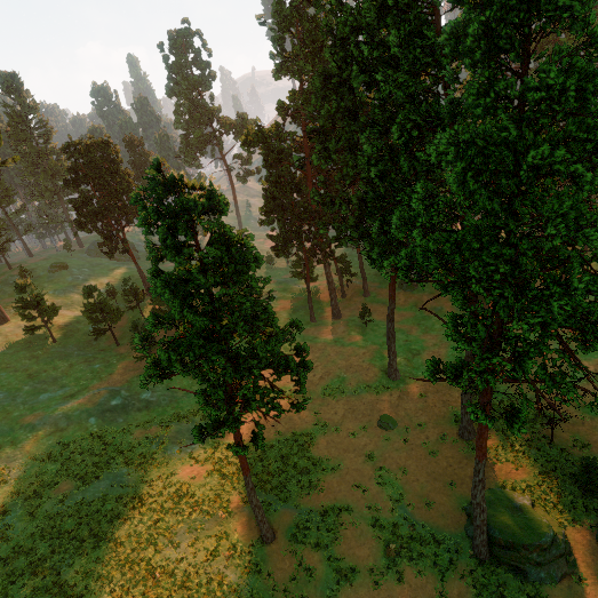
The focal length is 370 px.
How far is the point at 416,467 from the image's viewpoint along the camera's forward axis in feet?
96.5

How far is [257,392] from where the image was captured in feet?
60.2

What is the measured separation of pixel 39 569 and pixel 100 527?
357 cm

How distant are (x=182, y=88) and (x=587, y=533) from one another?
7968 centimetres

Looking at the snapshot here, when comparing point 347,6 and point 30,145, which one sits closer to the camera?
point 347,6

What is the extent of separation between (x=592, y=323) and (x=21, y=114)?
282ft

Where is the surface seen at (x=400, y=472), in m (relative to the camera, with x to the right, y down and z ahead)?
(8.11, 13.77, 29.11)

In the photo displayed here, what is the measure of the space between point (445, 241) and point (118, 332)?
47484 mm

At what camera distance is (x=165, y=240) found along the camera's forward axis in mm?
14784

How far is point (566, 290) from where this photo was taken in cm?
1200

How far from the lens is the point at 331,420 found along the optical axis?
34865 mm

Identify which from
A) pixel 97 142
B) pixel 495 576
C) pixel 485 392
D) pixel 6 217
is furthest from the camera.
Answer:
pixel 6 217

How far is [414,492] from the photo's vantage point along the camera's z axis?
2762 cm

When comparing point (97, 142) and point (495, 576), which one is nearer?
point (495, 576)

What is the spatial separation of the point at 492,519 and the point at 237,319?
21135 mm

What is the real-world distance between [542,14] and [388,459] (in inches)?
1158

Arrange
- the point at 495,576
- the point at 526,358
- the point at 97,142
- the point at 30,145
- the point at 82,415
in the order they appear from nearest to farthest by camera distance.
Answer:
the point at 526,358 → the point at 495,576 → the point at 82,415 → the point at 97,142 → the point at 30,145

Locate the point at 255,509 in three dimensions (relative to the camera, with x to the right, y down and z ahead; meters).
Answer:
(-2.76, 13.47, 23.79)

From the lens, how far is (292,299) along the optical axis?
5940 cm

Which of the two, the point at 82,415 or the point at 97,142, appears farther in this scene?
the point at 97,142

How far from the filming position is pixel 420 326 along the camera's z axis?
1935 inches

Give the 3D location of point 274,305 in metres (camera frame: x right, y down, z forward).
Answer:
(-3.70, 1.03, 57.64)

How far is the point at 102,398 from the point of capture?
120 ft
